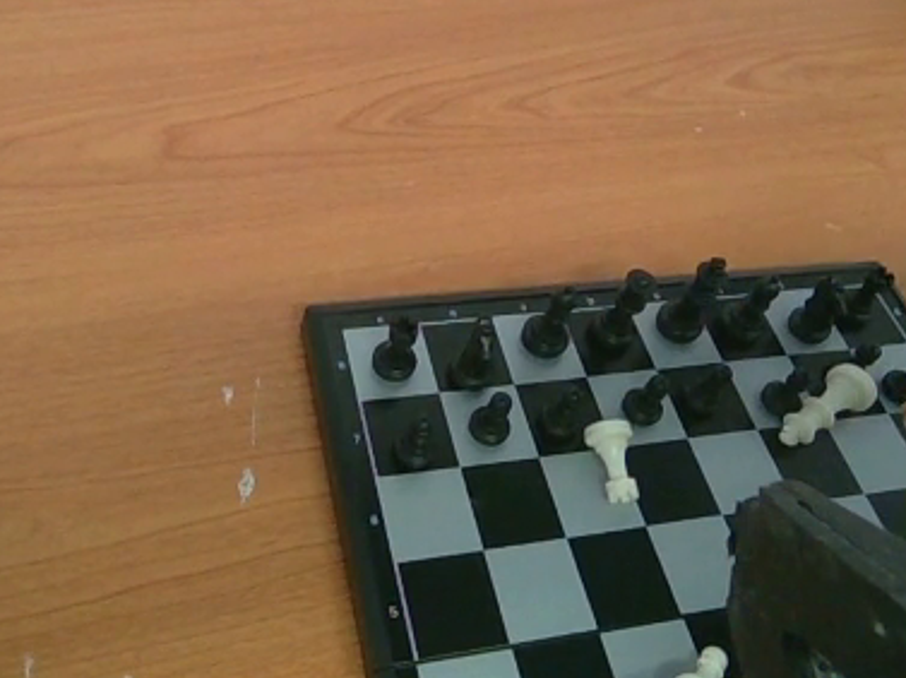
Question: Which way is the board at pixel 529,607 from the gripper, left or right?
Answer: right

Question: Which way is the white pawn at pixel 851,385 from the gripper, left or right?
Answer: right

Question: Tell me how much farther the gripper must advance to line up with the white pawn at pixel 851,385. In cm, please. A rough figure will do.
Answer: ~24 centimetres

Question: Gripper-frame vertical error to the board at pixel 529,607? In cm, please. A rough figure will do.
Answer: down by 19 centimetres

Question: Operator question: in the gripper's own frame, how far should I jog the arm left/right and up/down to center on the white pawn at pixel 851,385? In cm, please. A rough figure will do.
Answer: right by 20 centimetres / down by 15 centimetres

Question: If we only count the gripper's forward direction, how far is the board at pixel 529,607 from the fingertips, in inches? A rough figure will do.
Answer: ~6 inches

